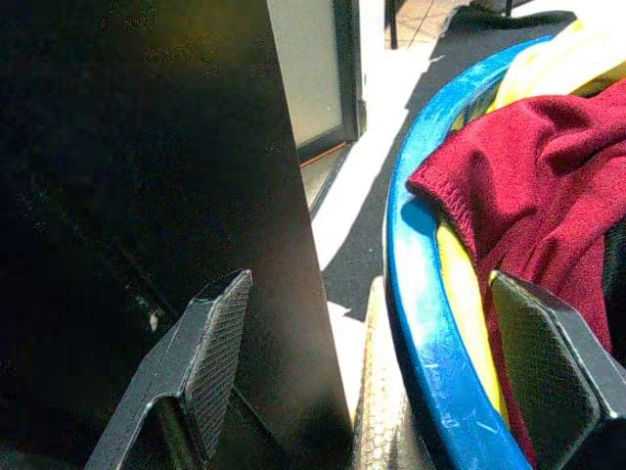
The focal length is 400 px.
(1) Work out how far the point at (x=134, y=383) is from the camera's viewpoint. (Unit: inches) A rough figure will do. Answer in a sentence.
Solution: The camera is separated from the point at (x=134, y=383) by 3 inches.
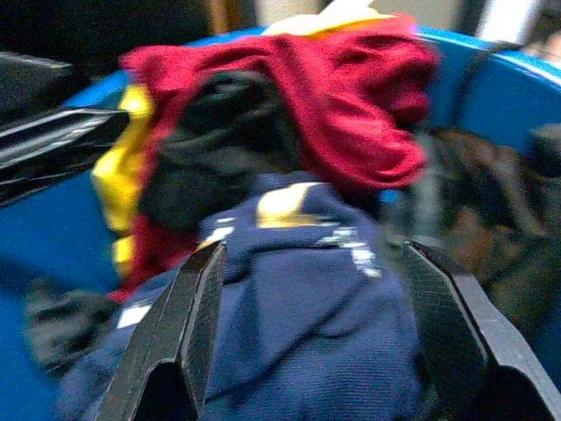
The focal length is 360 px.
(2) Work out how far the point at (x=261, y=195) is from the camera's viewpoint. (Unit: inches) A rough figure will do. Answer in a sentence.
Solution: The camera is separated from the point at (x=261, y=195) by 7 inches.
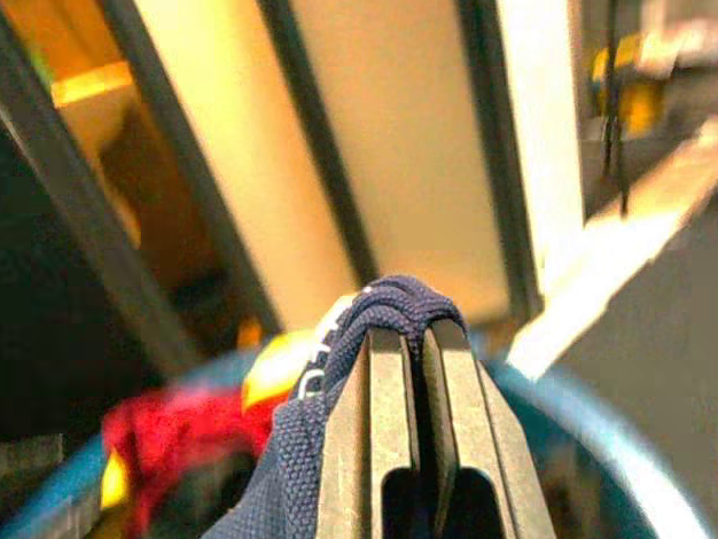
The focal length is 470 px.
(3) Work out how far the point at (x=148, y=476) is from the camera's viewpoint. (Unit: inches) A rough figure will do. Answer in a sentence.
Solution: The camera is separated from the point at (x=148, y=476) by 9 inches.
